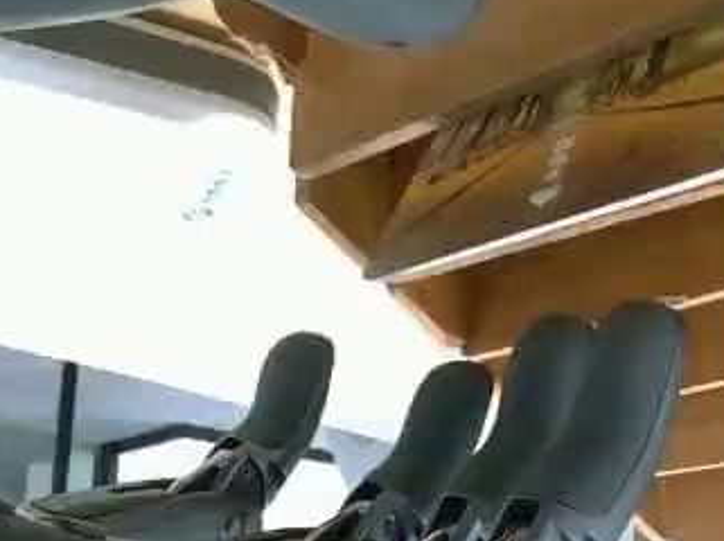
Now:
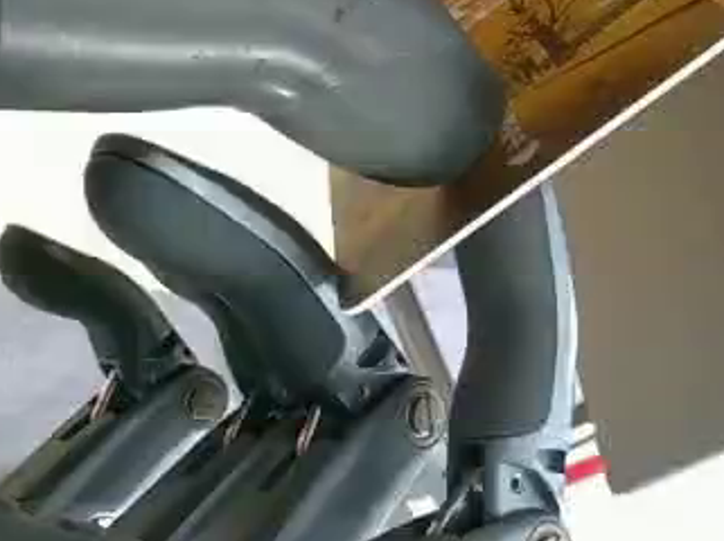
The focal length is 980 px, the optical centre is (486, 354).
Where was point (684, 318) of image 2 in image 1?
out of view
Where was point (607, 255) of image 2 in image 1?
out of view
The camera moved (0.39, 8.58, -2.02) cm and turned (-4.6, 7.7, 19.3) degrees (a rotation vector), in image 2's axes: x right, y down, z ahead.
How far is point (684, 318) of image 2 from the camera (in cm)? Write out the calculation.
Match in image 1: out of view, so can't triangulate
Depth ≈ 34.6 cm
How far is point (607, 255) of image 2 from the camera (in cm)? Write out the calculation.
Match in image 1: out of view, so can't triangulate
Depth ≈ 37.1 cm
